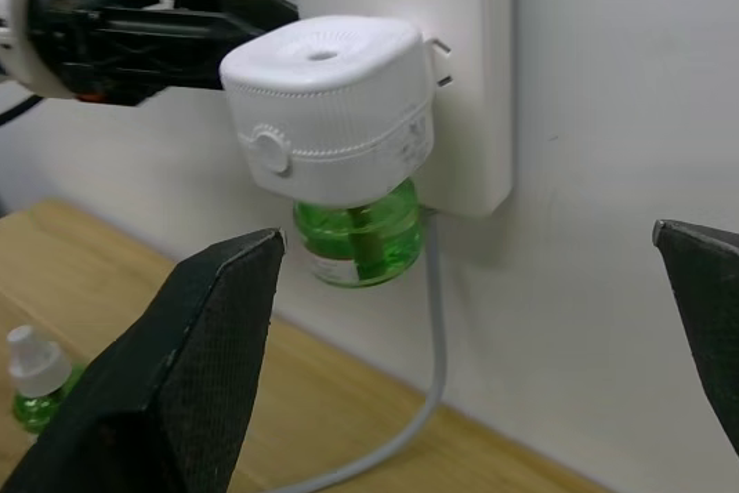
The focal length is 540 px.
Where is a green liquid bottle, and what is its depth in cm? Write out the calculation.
Pixel: (358, 240)
Opposite edges: (305, 249), (421, 226)
Span in pixels = sqrt((421 - 305)**2 + (249 - 226)**2) = 118 px
Physical span ~ 4.2 cm
Depth = focal length * physical span / span in pixels = 540 * 4.2 / 118 = 19.2 cm
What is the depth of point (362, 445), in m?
0.339
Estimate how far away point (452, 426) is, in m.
0.348
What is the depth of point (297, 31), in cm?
17.4
